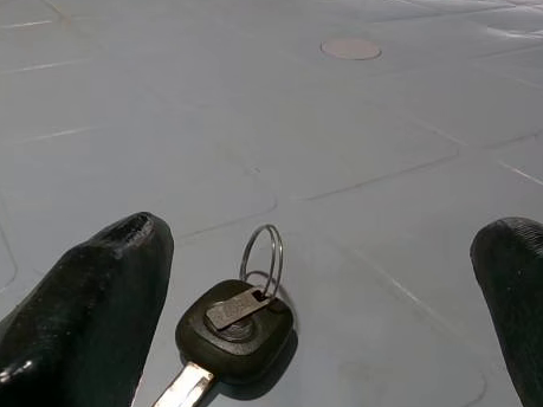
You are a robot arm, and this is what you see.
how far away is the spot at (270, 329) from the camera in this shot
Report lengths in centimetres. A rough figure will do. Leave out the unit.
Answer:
16
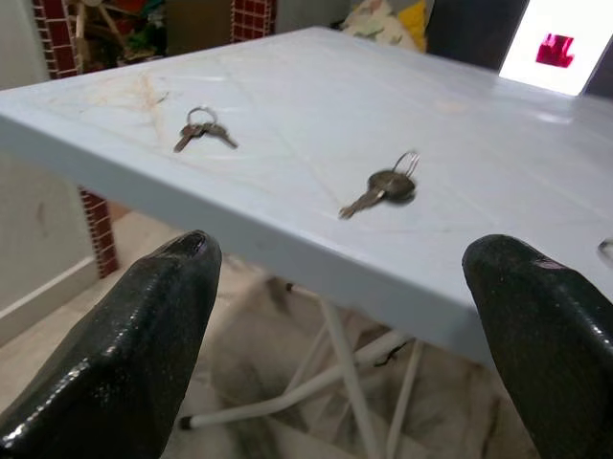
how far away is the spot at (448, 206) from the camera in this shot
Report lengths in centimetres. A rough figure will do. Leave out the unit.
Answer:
29
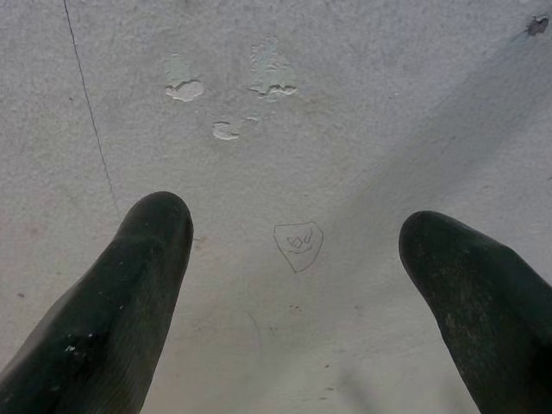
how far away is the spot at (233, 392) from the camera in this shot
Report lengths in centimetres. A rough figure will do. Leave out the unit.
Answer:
29
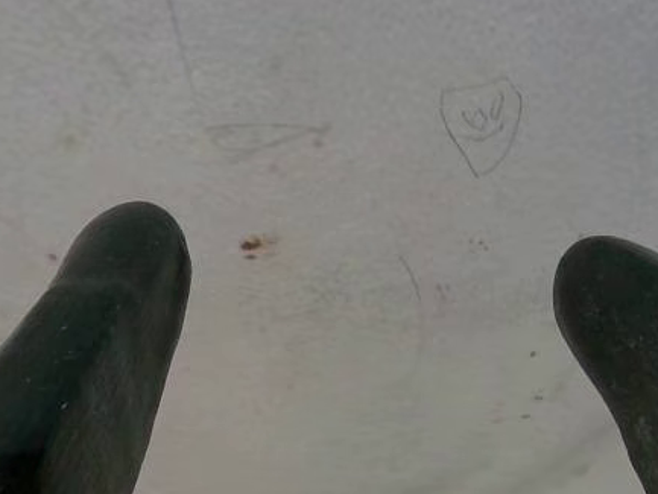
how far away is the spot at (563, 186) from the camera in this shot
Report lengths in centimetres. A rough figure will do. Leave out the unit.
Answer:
23
